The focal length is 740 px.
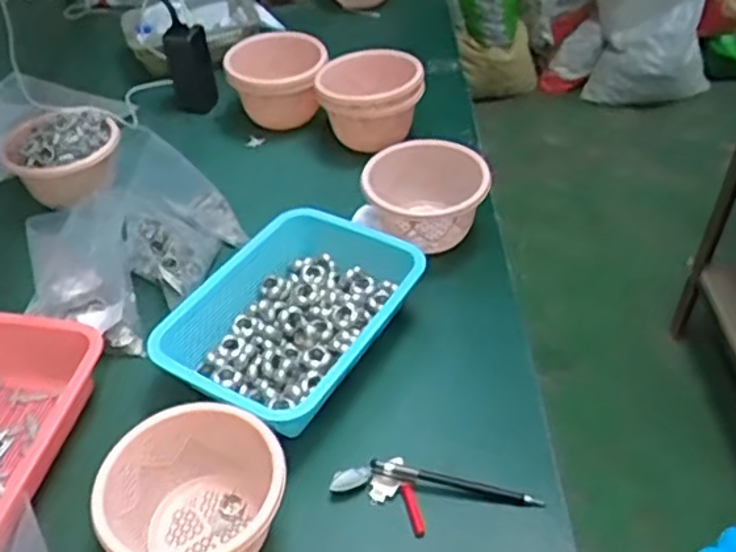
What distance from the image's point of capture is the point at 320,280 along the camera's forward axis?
0.819 meters

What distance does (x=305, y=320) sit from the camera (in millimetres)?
780

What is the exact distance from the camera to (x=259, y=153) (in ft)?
3.507

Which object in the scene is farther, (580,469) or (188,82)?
(580,469)

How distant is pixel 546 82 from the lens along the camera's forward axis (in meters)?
2.825

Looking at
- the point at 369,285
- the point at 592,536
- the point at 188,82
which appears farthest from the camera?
the point at 592,536

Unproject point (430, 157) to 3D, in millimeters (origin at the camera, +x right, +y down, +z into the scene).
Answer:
(76, -144, 897)

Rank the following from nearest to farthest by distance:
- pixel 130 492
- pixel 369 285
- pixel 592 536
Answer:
pixel 130 492, pixel 369 285, pixel 592 536

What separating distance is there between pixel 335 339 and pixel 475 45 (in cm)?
182.2

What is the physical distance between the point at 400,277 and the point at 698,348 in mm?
1035

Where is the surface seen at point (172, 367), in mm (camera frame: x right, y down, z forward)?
(-180, 84, 683)

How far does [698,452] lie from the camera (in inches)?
58.77

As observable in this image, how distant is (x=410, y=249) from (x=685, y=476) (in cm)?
101.0

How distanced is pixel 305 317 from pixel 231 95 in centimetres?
45.9

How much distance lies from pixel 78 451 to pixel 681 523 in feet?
3.946

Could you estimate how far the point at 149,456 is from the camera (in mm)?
633

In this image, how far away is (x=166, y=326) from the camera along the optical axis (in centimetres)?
72.5

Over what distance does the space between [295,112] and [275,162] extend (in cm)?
7.8

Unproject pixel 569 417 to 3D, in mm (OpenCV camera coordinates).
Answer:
(416, 292, 1528)

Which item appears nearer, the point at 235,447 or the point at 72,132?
the point at 235,447

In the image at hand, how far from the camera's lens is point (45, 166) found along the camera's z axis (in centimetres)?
90.7

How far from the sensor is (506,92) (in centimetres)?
273.0

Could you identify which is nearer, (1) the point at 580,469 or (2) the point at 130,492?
(2) the point at 130,492
